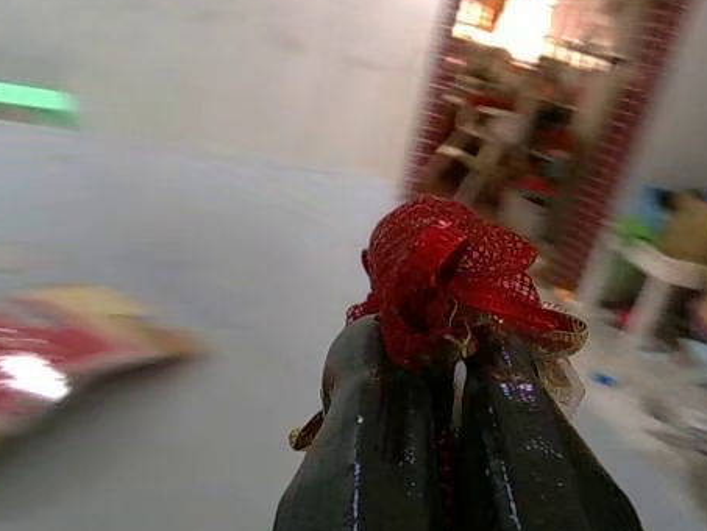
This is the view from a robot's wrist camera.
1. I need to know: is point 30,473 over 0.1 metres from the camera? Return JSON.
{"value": true}
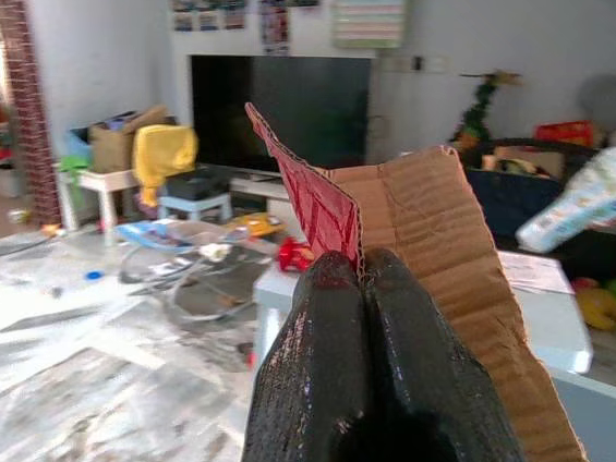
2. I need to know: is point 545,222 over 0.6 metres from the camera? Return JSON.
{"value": true}
